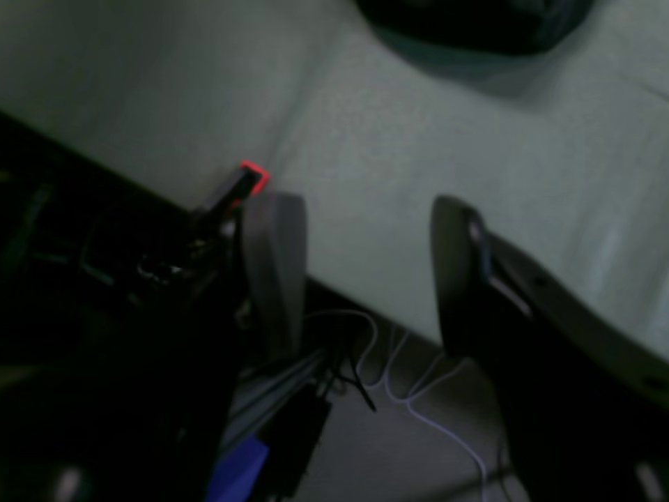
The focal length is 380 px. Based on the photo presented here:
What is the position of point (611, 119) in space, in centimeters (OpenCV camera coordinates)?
(16.1, -7.6, 20.8)

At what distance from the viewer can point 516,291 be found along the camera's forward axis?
2.91 inches

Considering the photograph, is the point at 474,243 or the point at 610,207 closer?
the point at 474,243

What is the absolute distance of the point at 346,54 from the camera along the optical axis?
233 millimetres

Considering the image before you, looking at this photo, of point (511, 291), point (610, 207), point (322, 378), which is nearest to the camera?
point (511, 291)

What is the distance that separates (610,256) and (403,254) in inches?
4.49

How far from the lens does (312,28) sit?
0.239m

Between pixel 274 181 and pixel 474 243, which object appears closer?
pixel 474 243

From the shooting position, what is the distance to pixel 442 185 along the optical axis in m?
0.215

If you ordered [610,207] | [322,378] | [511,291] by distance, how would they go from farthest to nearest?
[322,378] > [610,207] > [511,291]

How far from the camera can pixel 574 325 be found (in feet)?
0.205

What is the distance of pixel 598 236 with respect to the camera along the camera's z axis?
0.657 ft

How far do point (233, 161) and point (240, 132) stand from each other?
1.9cm

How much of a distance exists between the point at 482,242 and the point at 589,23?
22.8 centimetres

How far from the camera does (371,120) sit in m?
0.226

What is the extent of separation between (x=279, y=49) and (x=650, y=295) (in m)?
0.257

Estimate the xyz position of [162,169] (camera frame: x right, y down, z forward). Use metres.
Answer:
(-0.102, -0.049, 0.237)

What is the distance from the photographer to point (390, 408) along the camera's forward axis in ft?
2.883

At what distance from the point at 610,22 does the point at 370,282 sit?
8.44 inches

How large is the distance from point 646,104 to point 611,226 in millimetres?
78

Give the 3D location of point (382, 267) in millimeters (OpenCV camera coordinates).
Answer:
(27, 9, 213)

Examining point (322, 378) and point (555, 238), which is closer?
point (555, 238)

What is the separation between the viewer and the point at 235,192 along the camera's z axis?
20.7 cm
